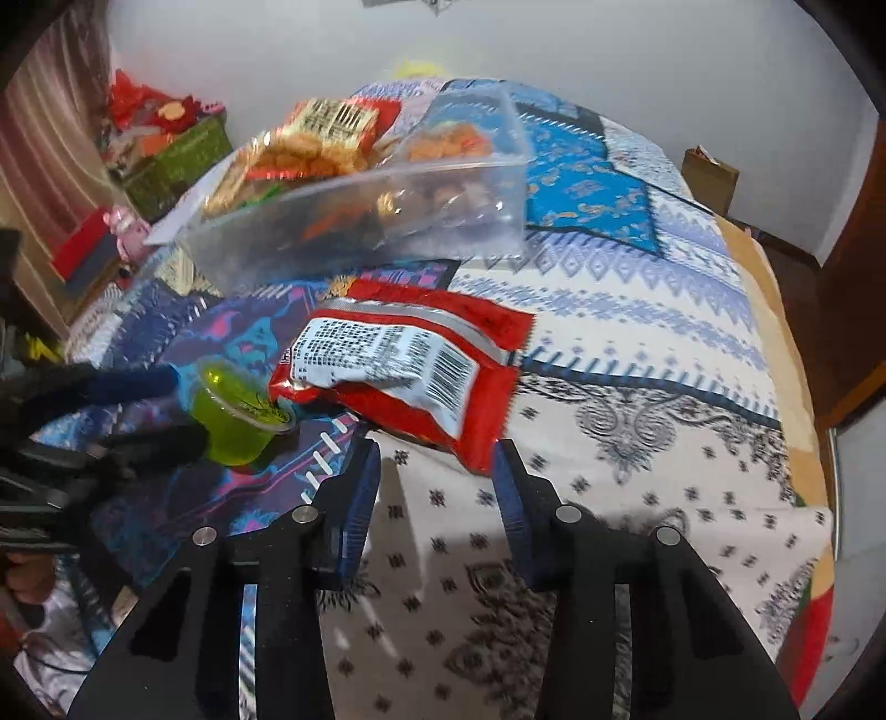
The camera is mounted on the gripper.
<question>in camera coordinates (x forward, y left, z up), what is the position of the red snack packet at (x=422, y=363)? use inches.</question>
<answer>(5.3, 0.2, 0.1)</answer>
<question>in camera coordinates (x forward, y left, z up), what is the position of the barcode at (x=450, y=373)? use inches.</question>
<answer>(5.4, -0.3, -0.1)</answer>
